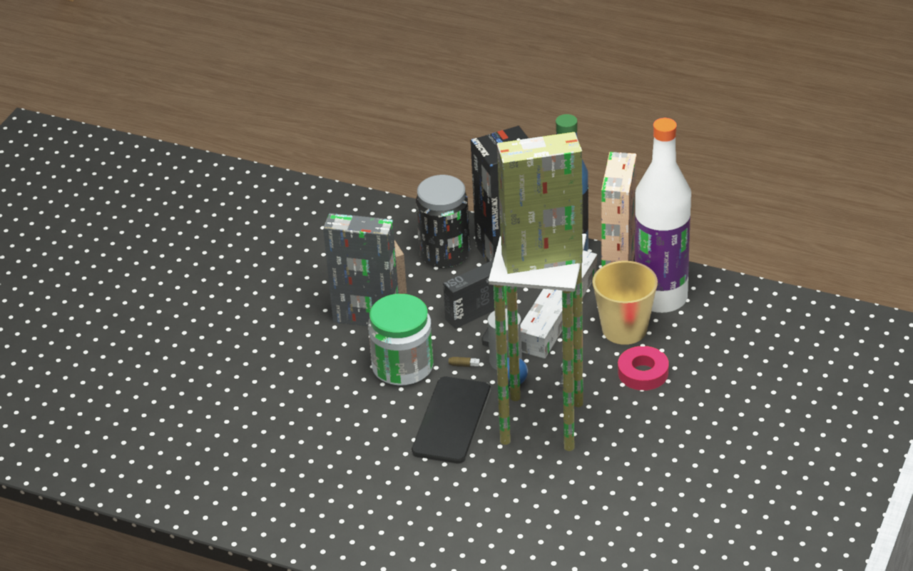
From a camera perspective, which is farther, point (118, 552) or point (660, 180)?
point (118, 552)

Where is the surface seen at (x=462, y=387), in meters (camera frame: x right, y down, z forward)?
(0.008, 0.139, 2.984)

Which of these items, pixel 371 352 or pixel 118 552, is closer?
pixel 371 352

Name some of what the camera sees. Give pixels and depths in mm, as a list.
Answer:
- box [541, 203]: 2660 mm

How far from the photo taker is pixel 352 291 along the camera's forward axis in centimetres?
306.1

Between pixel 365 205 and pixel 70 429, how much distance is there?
60.4cm

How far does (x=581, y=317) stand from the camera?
285.5cm

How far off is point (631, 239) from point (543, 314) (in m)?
0.185

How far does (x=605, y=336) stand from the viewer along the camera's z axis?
306.1 centimetres

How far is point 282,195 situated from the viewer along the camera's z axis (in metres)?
3.335

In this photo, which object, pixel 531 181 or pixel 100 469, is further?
pixel 100 469

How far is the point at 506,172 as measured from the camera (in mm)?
2620

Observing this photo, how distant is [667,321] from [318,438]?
527 mm

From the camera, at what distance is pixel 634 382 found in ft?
9.744

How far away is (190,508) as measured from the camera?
2.844 meters

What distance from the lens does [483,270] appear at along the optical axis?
3.073 metres

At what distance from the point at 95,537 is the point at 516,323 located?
126.6cm

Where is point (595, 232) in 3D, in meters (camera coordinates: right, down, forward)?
(0.281, -0.108, 4.432)
